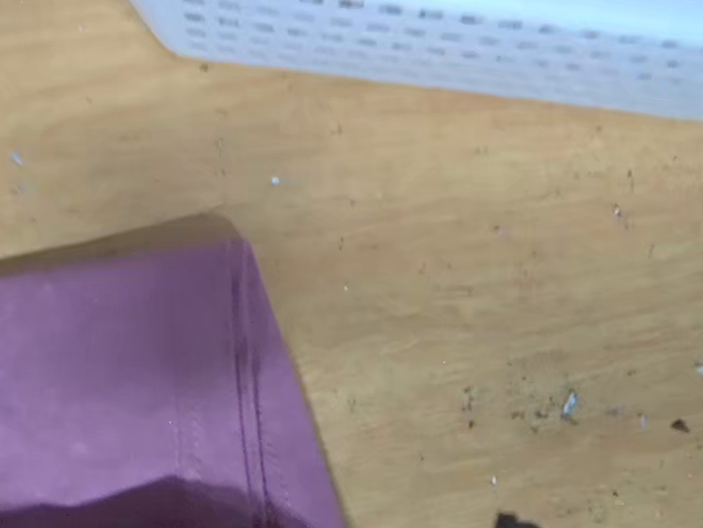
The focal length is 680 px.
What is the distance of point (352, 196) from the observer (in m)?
0.246

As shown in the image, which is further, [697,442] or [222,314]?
[697,442]

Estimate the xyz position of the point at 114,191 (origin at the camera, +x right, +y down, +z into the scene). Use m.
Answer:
(-0.082, -0.023, 0.224)

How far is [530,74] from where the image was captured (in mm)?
228

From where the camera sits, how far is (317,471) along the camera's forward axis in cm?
21.9

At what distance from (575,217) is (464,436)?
0.084 m

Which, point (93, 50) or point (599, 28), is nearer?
point (599, 28)

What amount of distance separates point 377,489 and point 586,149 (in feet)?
0.455

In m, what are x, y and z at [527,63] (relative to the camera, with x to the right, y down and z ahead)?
(0.050, -0.057, 0.215)

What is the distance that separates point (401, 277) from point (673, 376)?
0.091 m

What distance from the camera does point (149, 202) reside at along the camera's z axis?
226mm

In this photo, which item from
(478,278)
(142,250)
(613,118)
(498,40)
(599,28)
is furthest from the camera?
(613,118)

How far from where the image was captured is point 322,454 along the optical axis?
22.3cm

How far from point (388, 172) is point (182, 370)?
0.098m

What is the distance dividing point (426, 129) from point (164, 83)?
9.8cm

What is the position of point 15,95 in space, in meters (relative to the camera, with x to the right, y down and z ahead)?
(-0.121, -0.056, 0.222)

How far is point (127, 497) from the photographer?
20.3cm

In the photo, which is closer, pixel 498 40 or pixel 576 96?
pixel 498 40

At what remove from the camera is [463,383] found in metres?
0.240

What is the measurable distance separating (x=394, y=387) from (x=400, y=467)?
22 millimetres

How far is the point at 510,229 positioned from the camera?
258 millimetres

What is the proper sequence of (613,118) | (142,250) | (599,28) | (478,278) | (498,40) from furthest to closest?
(613,118)
(478,278)
(142,250)
(498,40)
(599,28)

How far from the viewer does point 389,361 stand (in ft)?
0.771
